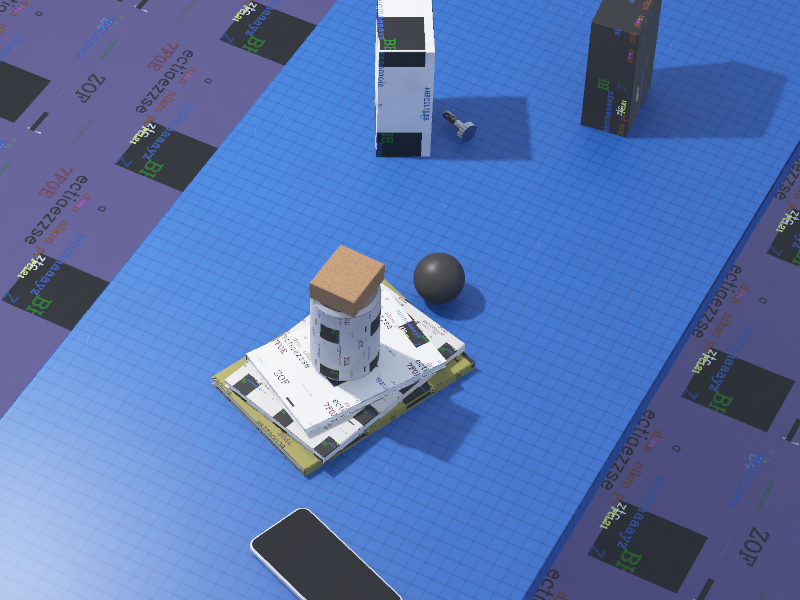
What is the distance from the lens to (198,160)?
4.224 metres

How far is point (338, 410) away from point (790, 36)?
820mm

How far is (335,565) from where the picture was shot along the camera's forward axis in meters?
2.734

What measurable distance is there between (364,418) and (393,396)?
0.043 meters

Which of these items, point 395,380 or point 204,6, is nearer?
point 395,380

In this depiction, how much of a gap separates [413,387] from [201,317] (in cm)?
25.6

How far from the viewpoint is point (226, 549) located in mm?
2753

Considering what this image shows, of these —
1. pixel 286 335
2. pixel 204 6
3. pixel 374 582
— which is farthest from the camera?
pixel 204 6

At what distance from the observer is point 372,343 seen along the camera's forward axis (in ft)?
9.285

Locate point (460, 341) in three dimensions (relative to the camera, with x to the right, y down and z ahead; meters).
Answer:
(0.065, 0.045, 2.915)

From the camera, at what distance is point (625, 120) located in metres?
3.134

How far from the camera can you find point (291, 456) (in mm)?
2820

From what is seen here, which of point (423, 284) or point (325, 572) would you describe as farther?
point (423, 284)

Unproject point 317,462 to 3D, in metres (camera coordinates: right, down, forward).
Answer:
(-0.086, 0.169, 2.817)

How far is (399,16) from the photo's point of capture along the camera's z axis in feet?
9.959

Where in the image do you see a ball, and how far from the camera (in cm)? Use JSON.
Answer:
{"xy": [439, 278], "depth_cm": 293.7}

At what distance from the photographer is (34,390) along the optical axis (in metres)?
2.883

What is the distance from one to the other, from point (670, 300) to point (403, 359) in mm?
321
